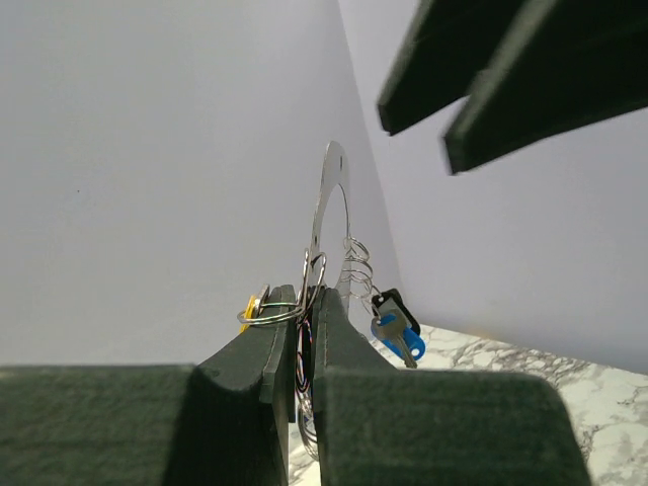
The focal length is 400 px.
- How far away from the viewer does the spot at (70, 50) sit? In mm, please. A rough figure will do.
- 606 millimeters
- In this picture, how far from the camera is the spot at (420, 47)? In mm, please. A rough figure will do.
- 148 millimeters
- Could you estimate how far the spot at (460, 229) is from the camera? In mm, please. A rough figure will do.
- 845 millimeters
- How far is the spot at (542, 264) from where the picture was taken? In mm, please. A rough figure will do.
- 728 millimeters
